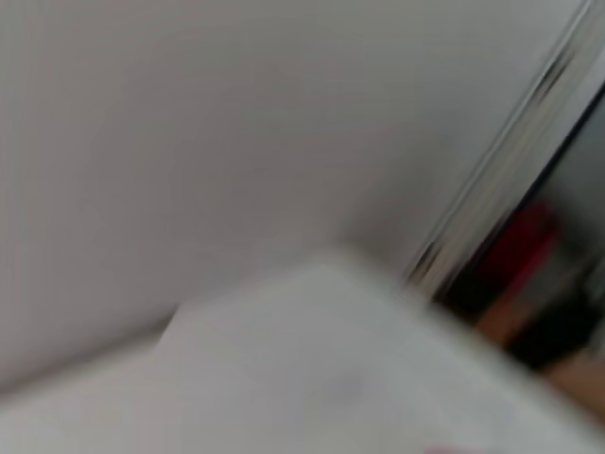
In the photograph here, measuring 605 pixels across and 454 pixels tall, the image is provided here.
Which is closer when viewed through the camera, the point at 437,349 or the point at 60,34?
the point at 60,34

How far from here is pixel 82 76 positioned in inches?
14.07

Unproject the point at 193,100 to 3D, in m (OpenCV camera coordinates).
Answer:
(-0.079, -0.099, 0.443)

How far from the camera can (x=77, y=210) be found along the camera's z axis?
1.372 feet

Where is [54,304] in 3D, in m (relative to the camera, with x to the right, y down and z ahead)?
(-0.193, 0.060, 0.464)

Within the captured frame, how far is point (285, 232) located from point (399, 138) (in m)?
0.240

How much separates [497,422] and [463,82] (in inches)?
19.74

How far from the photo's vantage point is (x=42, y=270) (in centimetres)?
42.9

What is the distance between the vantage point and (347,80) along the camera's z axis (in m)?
0.618

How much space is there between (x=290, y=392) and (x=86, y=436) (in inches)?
7.32

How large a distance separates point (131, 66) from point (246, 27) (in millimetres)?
104

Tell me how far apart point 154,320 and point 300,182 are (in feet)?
0.765

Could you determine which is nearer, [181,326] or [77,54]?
[77,54]

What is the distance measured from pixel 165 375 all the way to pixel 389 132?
46.5 centimetres

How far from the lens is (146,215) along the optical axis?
19.07 inches

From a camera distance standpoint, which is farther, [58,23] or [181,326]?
[181,326]

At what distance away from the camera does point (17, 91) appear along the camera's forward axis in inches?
12.98

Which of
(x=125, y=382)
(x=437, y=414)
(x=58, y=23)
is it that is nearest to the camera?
(x=58, y=23)

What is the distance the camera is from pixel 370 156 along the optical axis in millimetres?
788

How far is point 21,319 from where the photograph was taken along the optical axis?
445 millimetres

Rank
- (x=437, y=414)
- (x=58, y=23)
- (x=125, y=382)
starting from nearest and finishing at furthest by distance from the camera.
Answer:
(x=58, y=23), (x=125, y=382), (x=437, y=414)

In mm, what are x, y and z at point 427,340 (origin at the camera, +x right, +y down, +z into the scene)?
(162, 136, 711)

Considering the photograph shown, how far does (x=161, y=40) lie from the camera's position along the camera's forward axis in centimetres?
38.7
